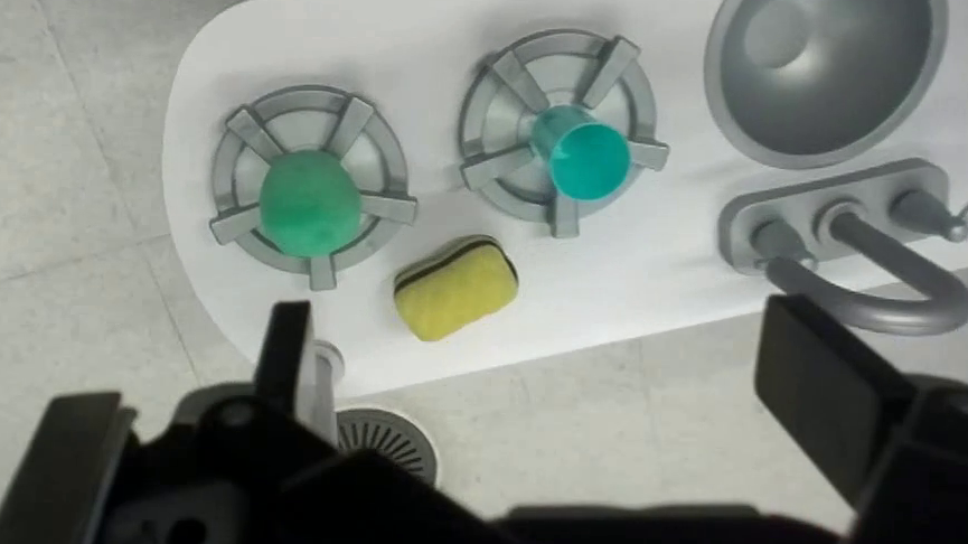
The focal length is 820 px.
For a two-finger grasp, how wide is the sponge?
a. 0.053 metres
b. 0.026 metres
a
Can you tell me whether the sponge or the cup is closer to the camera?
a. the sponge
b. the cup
b
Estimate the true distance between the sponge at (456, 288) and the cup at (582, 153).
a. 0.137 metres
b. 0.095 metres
a
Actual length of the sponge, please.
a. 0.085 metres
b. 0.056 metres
a
